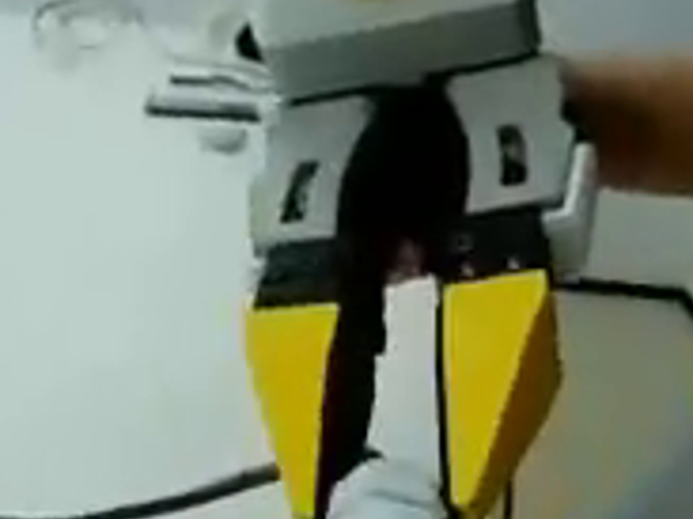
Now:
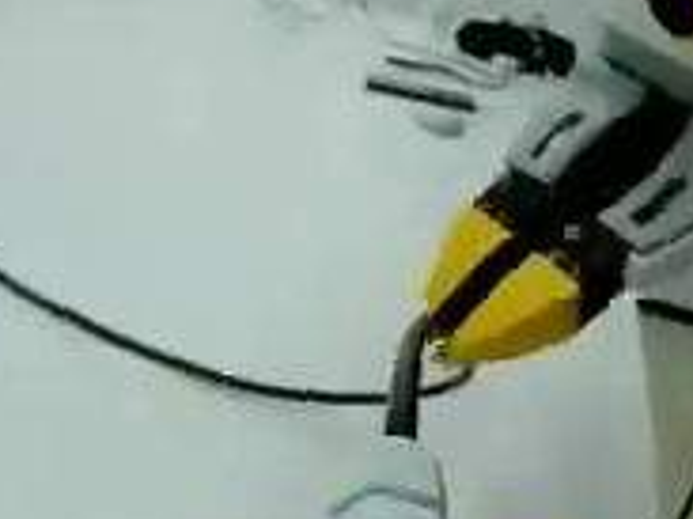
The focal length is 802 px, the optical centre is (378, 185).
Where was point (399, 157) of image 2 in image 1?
[188, 183]
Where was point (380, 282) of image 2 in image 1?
[180, 324]
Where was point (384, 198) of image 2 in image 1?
[176, 232]
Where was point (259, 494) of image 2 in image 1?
out of view
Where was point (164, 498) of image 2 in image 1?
out of view
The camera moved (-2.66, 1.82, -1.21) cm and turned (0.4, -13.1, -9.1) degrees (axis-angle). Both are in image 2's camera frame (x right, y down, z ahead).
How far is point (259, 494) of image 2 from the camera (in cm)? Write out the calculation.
Same point in image 1: out of view, so can't triangulate
Depth by eye: about 33.2 cm
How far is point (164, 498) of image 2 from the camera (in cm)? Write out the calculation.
Same point in image 1: out of view, so can't triangulate
Depth by eye: about 31.4 cm
